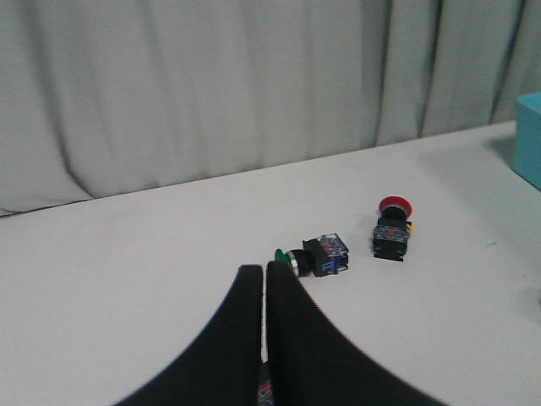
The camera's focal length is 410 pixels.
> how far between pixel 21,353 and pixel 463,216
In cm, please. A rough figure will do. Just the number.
51
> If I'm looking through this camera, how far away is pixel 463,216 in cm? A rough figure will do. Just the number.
52
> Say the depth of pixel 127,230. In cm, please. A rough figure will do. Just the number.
56
